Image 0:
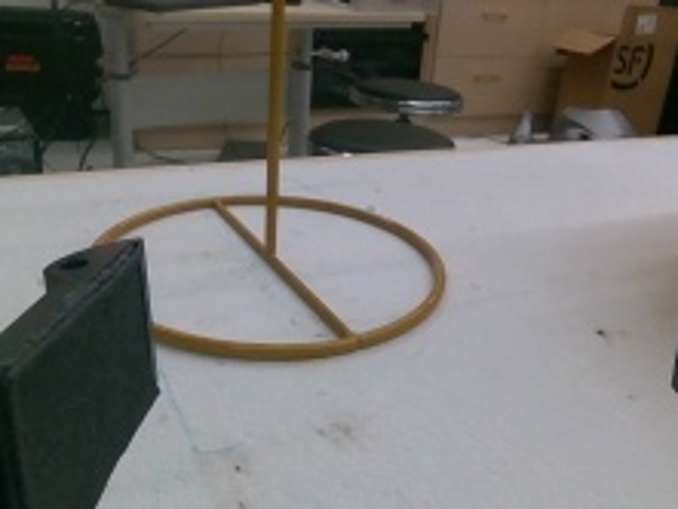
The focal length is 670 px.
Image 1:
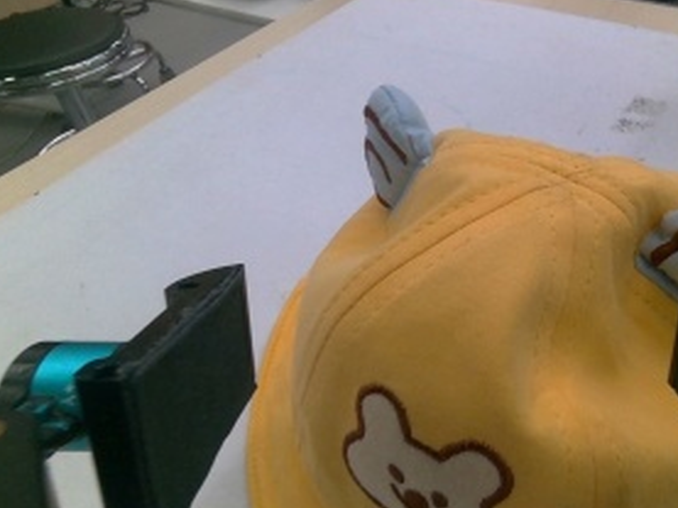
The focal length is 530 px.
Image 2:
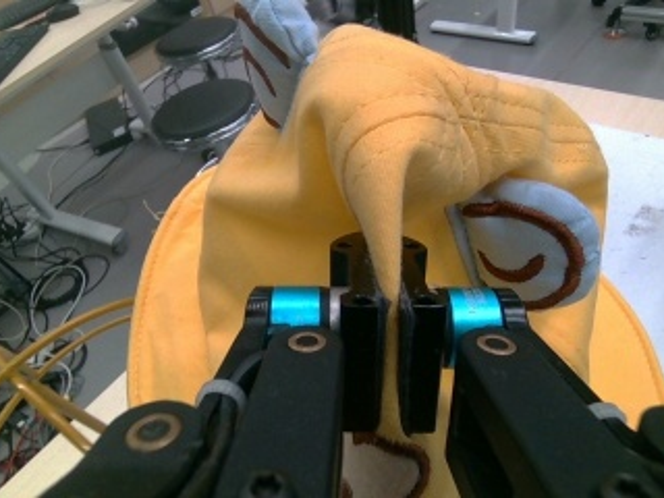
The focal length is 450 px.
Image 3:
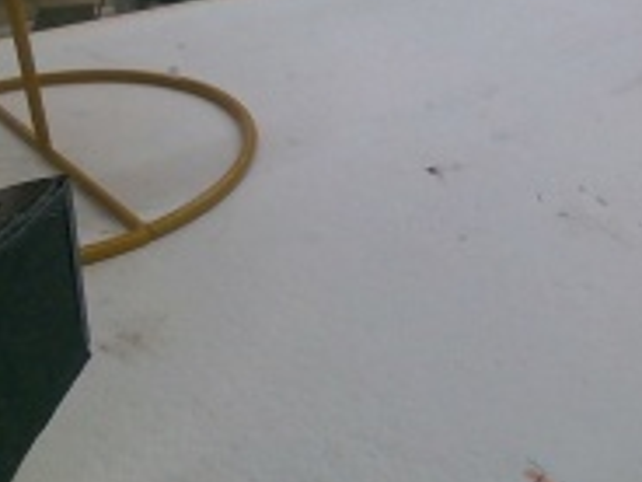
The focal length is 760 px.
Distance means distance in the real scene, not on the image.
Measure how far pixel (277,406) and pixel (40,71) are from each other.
Around 0.8 ft

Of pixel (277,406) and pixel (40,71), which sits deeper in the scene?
Pixel (40,71)

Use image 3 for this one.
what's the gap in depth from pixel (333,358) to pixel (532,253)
Around 0.1 ft

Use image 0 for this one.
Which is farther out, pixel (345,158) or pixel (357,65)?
Pixel (357,65)

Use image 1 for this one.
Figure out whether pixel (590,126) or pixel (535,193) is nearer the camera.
Pixel (535,193)

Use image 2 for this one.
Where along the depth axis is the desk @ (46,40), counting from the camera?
Around 4.1 ft

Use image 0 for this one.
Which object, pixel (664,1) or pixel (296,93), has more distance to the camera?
Pixel (664,1)

